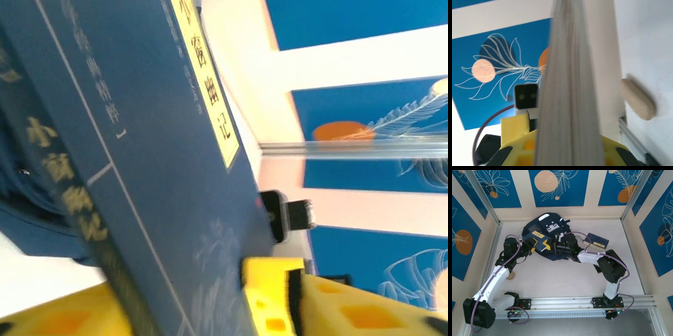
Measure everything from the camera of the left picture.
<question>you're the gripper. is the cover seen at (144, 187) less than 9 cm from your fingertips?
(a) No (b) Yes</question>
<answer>b</answer>
